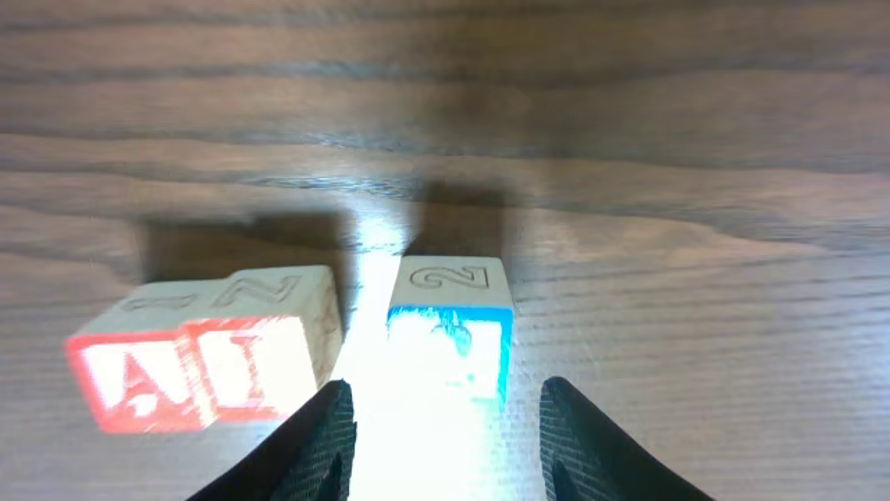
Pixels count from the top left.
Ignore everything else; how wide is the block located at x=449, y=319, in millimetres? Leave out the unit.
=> 29
